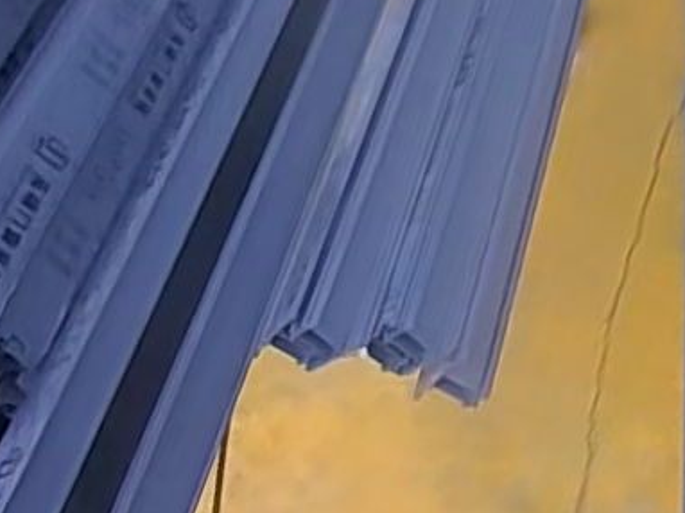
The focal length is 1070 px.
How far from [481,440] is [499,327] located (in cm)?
124.2

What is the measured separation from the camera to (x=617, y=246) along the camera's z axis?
2.126m

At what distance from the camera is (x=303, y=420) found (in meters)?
1.933

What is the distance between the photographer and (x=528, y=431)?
1887 mm

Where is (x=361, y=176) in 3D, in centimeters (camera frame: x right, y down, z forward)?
(1.2, -5.3, 74.6)

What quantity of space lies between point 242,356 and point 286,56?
251mm

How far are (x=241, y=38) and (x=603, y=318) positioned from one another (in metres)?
1.374

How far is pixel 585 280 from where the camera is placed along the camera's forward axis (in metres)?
2.094

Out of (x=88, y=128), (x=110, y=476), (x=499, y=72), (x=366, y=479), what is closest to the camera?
(x=110, y=476)

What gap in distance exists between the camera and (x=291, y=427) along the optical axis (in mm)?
1930

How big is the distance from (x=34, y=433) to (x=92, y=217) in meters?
0.166

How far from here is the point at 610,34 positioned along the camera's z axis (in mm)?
2351

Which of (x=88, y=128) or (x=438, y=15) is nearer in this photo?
(x=88, y=128)

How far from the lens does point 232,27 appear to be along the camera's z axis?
0.797 m

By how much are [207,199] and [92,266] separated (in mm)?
95

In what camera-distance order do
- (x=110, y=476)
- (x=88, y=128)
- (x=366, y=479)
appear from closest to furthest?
(x=110, y=476) < (x=88, y=128) < (x=366, y=479)

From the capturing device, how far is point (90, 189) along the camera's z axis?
67.9cm

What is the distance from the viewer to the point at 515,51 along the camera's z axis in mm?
814

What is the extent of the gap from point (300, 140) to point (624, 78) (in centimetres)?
166.0

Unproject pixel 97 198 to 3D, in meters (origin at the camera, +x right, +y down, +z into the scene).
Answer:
(-0.157, -0.037, 0.685)

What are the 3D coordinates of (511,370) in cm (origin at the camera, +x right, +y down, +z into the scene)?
(31.0, 21.1, 198.2)

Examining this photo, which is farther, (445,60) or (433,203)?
(445,60)

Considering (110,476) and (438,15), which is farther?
(438,15)
